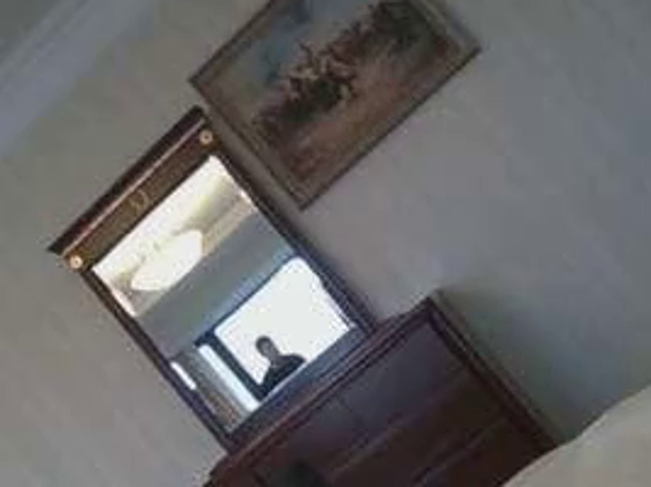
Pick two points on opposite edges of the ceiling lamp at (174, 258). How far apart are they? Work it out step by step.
True span ≈ 30.0 cm
Edge pixels: (135, 288), (202, 238)
Apparent span = √((202 − 135)² + (288 − 238)²) = 84 px
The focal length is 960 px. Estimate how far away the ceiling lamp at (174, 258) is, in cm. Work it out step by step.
Depth = focal length × true span ÷ apparent span = 960 × 30.0 ÷ 84 = 342.9 cm
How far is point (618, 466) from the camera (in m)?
1.025
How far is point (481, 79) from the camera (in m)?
3.145
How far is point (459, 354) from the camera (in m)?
2.794
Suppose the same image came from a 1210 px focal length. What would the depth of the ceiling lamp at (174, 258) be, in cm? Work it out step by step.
Depth = focal length × true span ÷ apparent span = 1210 × 30.0 ÷ 84 = 432.1 cm
